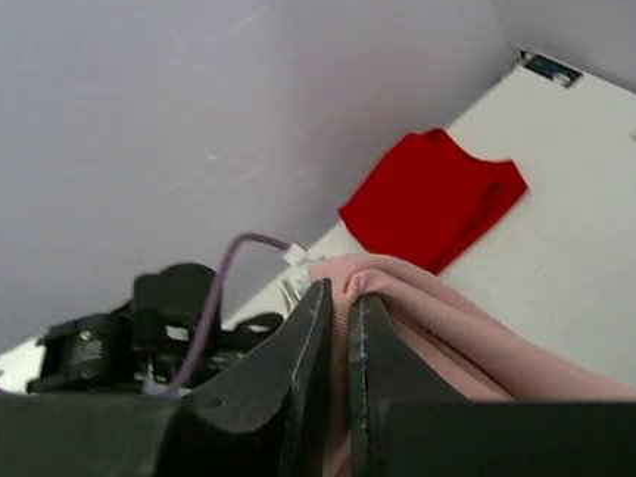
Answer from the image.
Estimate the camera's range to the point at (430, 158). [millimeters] Somewhere near 881 millimeters.
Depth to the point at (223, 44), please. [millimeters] Around 781 millimeters.
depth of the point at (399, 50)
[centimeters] Roughly 88.8 centimeters.
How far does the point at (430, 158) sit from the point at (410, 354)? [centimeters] Around 81.5 centimeters, point to point.
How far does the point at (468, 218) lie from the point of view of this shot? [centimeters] 77.2 centimeters, roughly.
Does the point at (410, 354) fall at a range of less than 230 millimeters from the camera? yes
